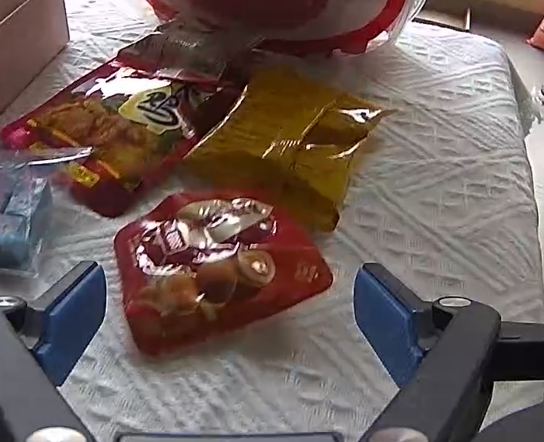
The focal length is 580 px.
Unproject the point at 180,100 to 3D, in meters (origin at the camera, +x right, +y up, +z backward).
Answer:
(-0.048, 0.063, -0.300)

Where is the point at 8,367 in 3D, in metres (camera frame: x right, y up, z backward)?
(-0.036, -0.021, -0.073)

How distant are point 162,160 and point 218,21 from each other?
12.9cm

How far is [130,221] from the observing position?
25.8cm

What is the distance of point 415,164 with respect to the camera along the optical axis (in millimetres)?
296

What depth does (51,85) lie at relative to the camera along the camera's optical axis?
0.33 metres

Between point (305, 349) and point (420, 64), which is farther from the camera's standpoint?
point (420, 64)

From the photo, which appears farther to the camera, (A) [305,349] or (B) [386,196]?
(B) [386,196]

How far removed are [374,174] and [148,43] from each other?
0.492 feet

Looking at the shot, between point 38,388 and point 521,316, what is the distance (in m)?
0.21

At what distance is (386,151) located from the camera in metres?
0.30

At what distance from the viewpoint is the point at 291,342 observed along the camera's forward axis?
0.707 feet

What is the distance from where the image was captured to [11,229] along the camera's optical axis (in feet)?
0.74

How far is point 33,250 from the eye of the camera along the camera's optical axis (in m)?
0.23

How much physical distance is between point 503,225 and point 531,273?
3.0cm

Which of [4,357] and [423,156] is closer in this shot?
[4,357]

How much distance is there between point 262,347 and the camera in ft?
0.70

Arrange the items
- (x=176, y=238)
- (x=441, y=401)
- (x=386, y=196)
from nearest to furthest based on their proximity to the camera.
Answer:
(x=441, y=401), (x=176, y=238), (x=386, y=196)

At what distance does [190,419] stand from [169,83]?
0.18m

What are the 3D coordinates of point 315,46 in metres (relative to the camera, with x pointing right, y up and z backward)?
(0.028, 0.109, -0.354)

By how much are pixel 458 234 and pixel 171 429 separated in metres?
0.15

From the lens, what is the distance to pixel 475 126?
1.058 feet

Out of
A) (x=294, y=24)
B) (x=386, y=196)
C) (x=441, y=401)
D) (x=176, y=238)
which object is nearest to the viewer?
(x=441, y=401)
